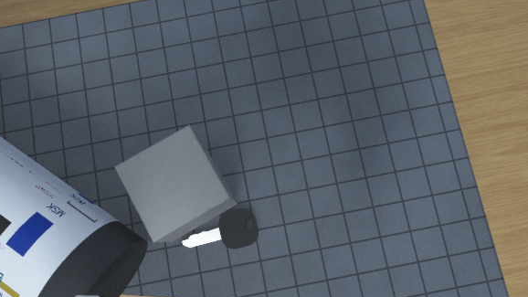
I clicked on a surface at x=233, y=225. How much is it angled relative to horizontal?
0°
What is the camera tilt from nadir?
11°
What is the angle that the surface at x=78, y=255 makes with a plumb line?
63°
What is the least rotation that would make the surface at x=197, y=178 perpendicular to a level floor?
90°
